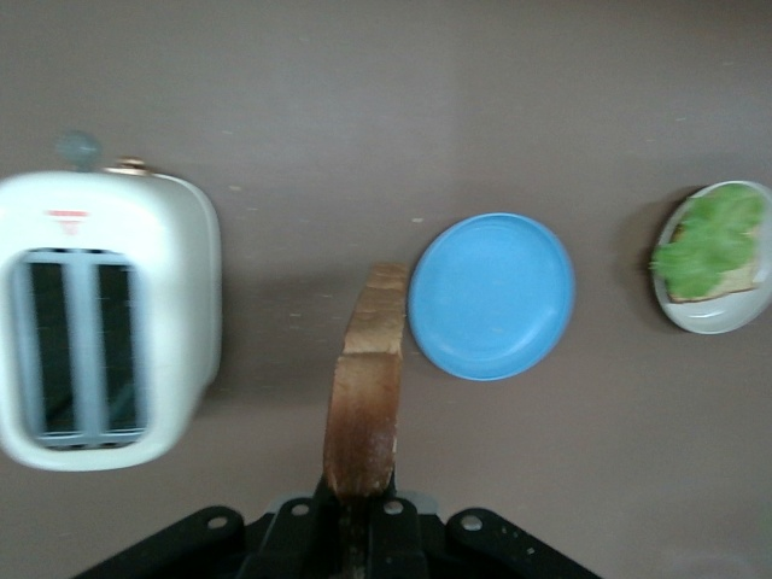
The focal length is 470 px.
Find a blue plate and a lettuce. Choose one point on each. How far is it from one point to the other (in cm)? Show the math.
Blue plate: pixel (491, 286), depth ~ 55.6 cm
Lettuce: pixel (712, 244), depth ~ 58.1 cm
Gap across the image ~ 28.8 cm
Depth gap = 58.1 - 55.6 = 2.5 cm
Total distance = sqrt(gap across the image**2 + depth gap**2) = sqrt(28.8**2 + 2.5**2) = 28.9 cm
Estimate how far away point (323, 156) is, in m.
0.489
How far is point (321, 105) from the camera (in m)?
0.478
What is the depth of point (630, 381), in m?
0.635
